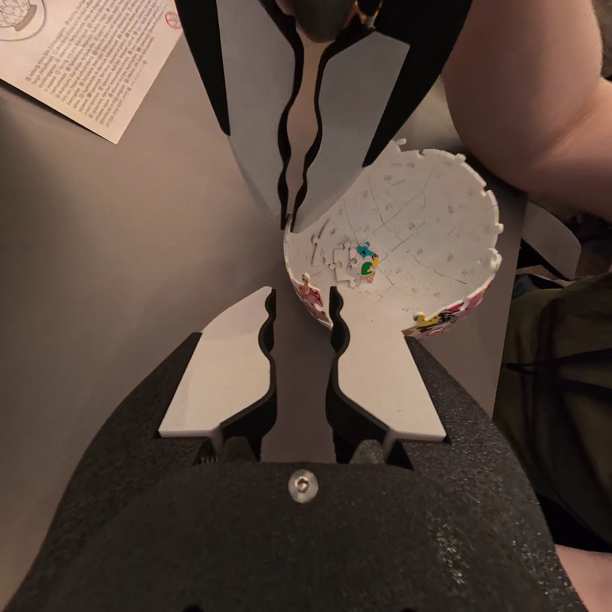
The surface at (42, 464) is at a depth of 0.164 meters.
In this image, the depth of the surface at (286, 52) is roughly 0.088 meters.
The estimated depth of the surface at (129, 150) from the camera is 0.186 meters.
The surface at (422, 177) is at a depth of 0.173 meters.
